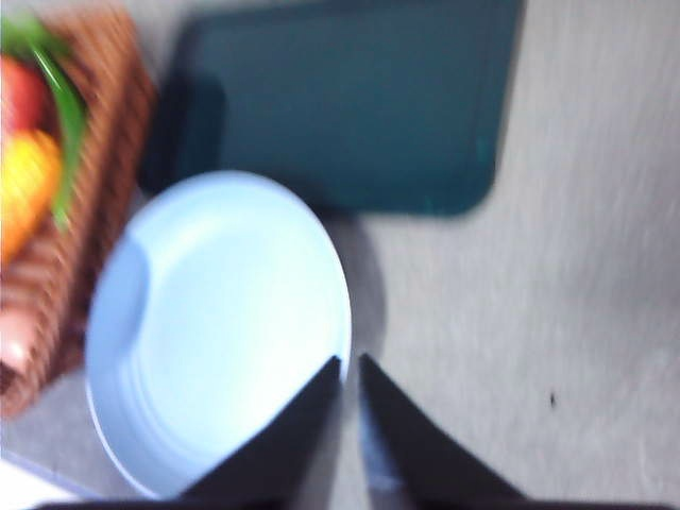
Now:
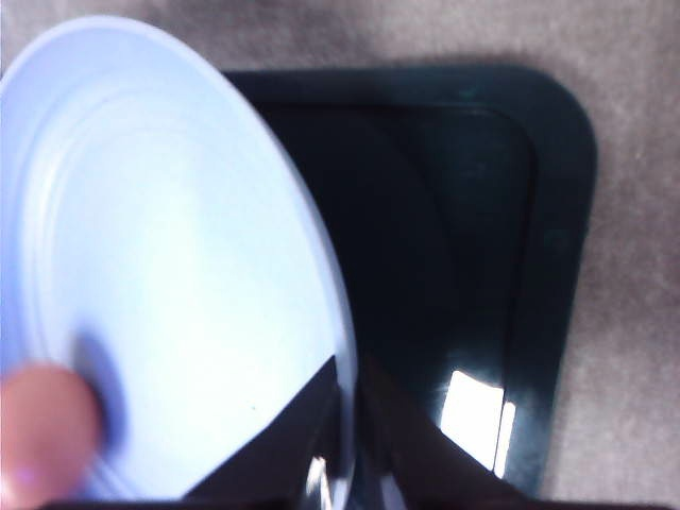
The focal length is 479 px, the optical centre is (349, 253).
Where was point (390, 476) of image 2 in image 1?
on the gripper
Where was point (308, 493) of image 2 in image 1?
on the gripper
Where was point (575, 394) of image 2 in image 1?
[517, 81]
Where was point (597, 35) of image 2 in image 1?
out of view
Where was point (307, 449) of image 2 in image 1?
on the gripper
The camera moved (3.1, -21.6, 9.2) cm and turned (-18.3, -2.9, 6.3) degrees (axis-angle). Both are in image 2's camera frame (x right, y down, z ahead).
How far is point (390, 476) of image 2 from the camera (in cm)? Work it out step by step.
Same point in image 1: it moves with the camera, so can't triangulate
Depth: about 7.5 cm
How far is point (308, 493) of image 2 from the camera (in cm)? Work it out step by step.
Same point in image 1: it moves with the camera, so can't triangulate
Depth: about 7.0 cm
